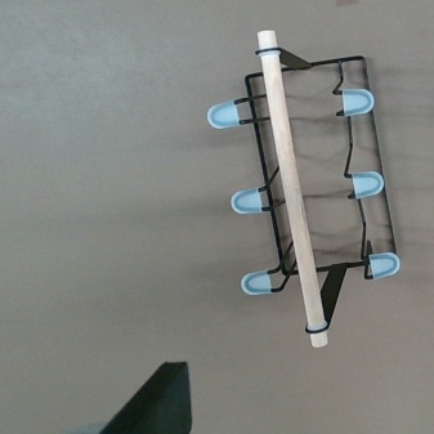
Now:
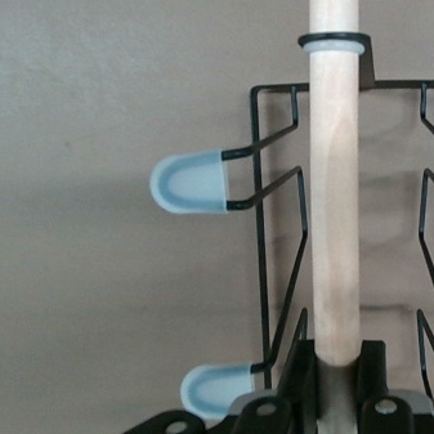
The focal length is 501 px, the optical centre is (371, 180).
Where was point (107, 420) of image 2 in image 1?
[188, 274]
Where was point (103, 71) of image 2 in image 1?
[167, 67]
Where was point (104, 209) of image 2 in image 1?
[175, 148]
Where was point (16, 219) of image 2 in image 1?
[125, 159]
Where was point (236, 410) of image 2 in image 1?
on the gripper
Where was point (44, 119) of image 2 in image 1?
[136, 98]
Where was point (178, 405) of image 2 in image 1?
[228, 261]
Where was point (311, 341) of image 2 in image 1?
on the gripper
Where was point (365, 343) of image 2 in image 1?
on the gripper
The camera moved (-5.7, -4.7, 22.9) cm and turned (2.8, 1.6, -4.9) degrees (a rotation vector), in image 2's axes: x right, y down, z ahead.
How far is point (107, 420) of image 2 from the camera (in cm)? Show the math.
Same point in image 1: (188, 274)
Lens distortion: small
Corrected for the turn = (188, 274) rotated by (-2.8, -1.6, 4.9) degrees = (161, 284)
Shift in y = 284 - 420 = -136 px
Pixels from centre = 284 - 180 = 104 px
Depth = (focal length × move down - pixels from centre × move ahead) / shift = (501 × (-4.7) - 104 × 22.9) / (-136) = (-2354.7 - 2381.6) / (-136) = -4736.3 / (-136) = 34.8 cm
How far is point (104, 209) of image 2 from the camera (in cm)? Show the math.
Same point in image 1: (175, 148)
Lens distortion: small
Corrected for the turn = (175, 148) rotated by (-2.8, -1.6, 4.9) degrees = (162, 155)
Shift in x = 162 - 104 = 58 px
Pixels from centre = 162 - 371 = -209 px
Depth = (focal length × move right - pixels from centre × move ahead) / shift = (501 × (-5.7) - (-209) × 22.9) / 58 = (-2855.7 - (-4786.1)) / 58 = 1930.4 / 58 = 33.3 cm
